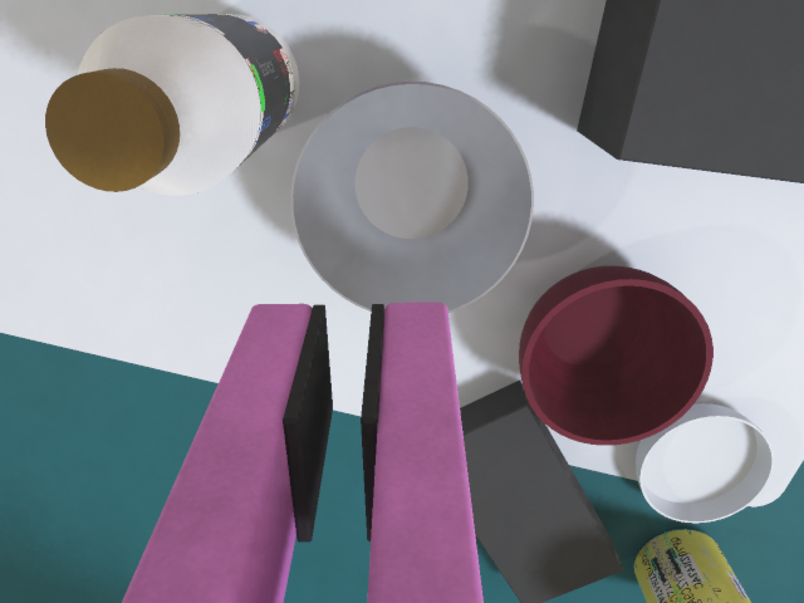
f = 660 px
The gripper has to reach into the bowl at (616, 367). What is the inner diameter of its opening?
About 3.2 inches.
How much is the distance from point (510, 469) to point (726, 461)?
About 5.1 inches.
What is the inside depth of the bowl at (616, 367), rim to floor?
About 1.8 inches.
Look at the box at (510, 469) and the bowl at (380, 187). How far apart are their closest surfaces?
About 3.1 inches.
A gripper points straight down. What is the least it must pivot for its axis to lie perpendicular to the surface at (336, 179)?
About 60°.
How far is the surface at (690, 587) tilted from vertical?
About 0°.
